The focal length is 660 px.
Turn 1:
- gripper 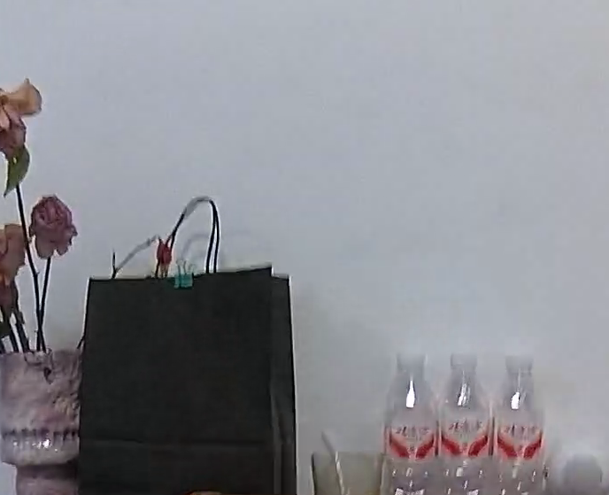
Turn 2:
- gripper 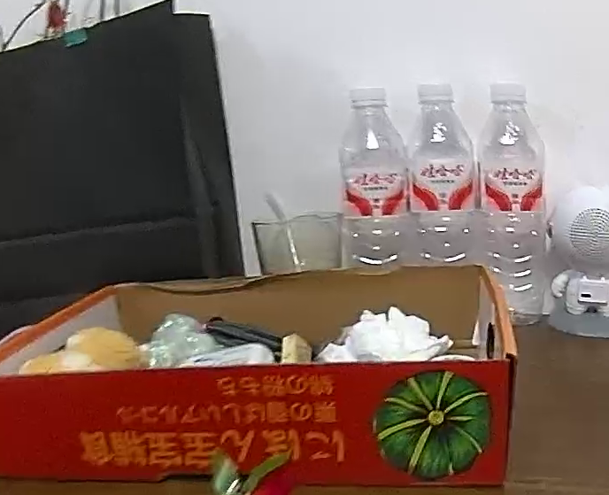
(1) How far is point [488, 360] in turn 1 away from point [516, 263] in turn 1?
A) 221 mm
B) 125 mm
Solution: B
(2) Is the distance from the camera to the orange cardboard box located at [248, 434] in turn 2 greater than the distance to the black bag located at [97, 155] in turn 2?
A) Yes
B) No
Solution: B
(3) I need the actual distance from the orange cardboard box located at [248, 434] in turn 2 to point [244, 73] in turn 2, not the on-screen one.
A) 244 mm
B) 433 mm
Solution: B
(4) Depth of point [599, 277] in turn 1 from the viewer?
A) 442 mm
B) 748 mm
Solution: B
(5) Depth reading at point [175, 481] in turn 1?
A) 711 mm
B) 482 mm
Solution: A
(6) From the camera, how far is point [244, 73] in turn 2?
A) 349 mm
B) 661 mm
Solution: B
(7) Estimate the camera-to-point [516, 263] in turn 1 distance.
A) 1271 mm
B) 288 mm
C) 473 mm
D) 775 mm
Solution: D
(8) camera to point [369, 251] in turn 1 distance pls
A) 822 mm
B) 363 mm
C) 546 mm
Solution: A
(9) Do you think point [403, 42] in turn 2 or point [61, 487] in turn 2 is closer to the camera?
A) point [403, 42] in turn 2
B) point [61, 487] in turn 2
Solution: B
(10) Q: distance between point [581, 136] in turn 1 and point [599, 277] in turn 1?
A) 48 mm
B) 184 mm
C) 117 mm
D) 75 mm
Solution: B
